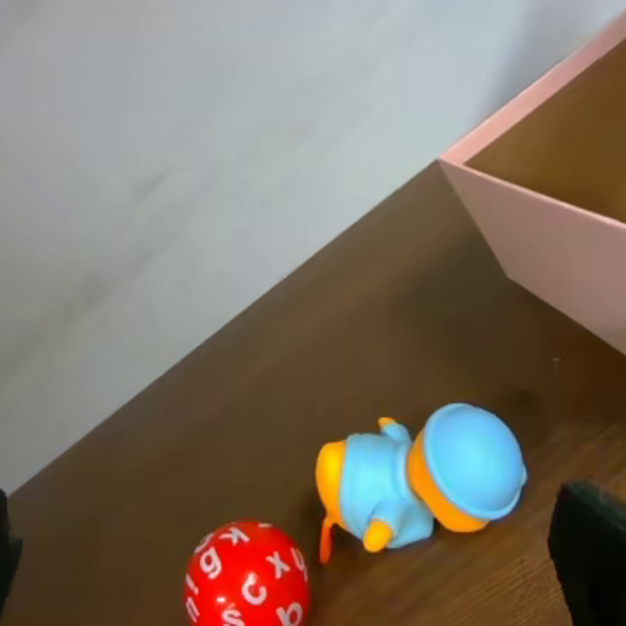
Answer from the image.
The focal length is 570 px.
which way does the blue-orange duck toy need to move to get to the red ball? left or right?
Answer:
left
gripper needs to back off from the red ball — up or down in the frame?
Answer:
up
